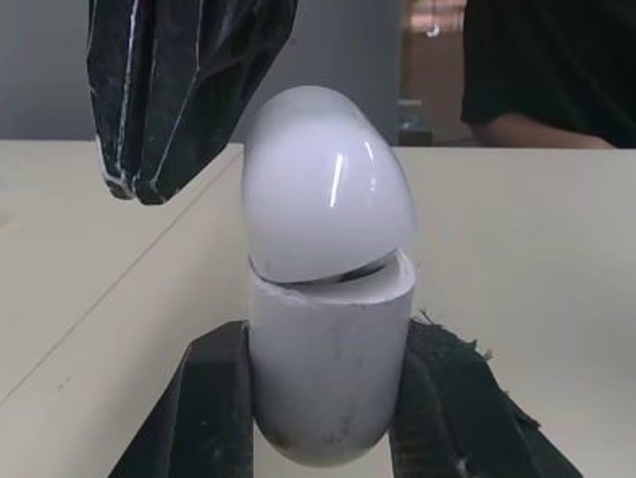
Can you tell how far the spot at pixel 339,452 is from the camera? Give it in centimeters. about 8.2 cm
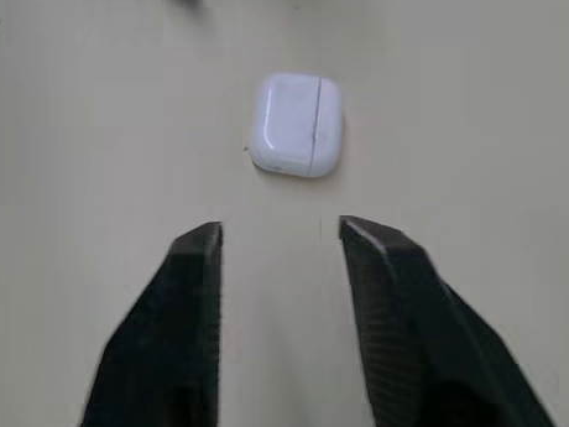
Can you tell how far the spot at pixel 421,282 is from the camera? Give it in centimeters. about 7.1 cm
